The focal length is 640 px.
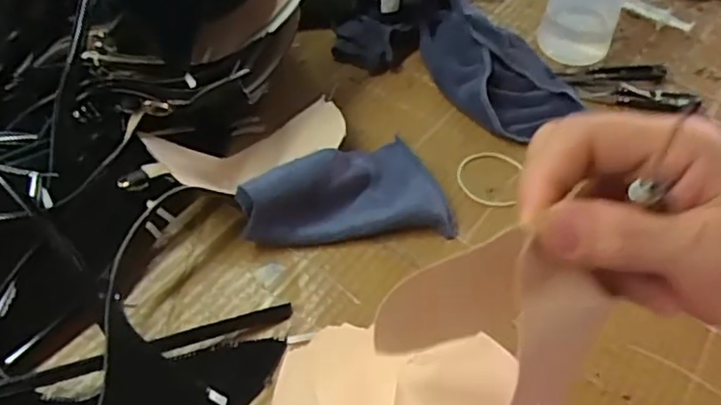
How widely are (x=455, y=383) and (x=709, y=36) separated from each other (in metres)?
0.51

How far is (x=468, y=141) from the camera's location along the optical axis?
511 mm

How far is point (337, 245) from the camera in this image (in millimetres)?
442

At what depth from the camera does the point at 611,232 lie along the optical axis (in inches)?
8.03

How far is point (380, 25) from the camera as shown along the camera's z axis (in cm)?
58.2

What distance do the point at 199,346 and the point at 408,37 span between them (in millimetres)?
329

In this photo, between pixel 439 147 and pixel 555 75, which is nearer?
pixel 439 147

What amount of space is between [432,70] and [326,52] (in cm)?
10.0

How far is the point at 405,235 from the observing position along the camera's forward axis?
44.9 centimetres

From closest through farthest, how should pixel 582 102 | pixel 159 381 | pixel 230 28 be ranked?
pixel 159 381 < pixel 230 28 < pixel 582 102

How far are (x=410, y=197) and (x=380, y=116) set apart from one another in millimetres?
98

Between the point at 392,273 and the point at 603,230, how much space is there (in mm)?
237

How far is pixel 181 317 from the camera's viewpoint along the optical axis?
40.6cm

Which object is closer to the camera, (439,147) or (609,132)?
(609,132)

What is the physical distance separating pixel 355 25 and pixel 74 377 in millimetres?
378

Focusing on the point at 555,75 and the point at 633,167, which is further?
the point at 555,75

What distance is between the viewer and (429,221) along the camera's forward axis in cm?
44.9

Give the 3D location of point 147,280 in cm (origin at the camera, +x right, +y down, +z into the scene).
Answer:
(-13.9, 5.1, 42.2)

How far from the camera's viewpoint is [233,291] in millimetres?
418

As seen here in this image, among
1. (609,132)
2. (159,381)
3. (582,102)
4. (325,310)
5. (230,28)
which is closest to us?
(609,132)

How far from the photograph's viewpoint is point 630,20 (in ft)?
2.04

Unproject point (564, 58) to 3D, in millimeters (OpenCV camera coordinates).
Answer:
(192, -136, 597)

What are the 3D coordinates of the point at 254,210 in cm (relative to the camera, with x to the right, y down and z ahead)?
(-6.9, 0.5, 41.9)
